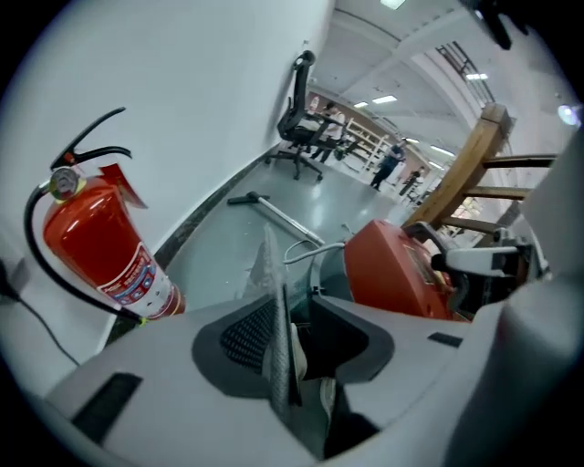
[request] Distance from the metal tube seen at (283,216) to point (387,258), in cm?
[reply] 62.4cm
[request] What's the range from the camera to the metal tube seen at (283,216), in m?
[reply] 0.722m
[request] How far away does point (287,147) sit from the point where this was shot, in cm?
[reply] 158.7cm
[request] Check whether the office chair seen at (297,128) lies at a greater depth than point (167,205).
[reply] yes
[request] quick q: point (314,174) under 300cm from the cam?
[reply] yes
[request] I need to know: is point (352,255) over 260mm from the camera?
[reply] no
